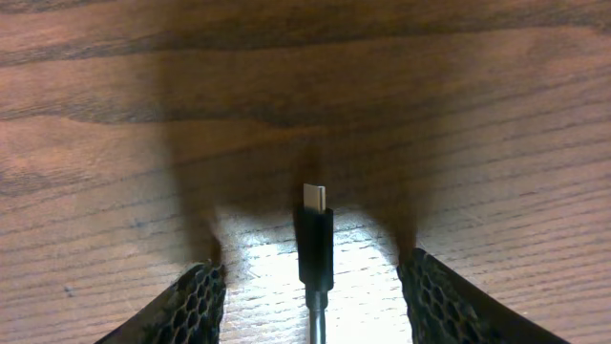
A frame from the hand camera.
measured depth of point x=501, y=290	10.1cm
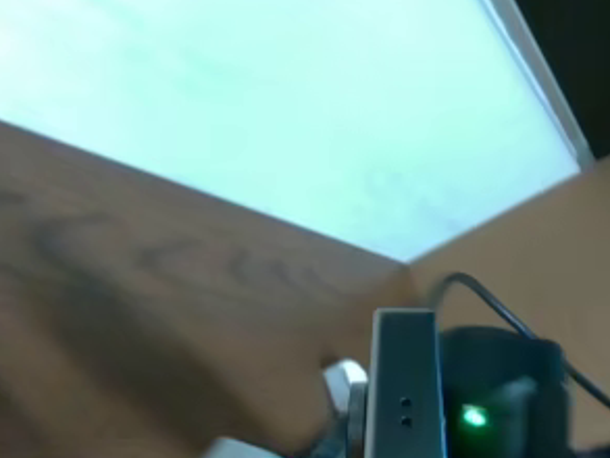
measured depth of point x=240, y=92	64.6cm
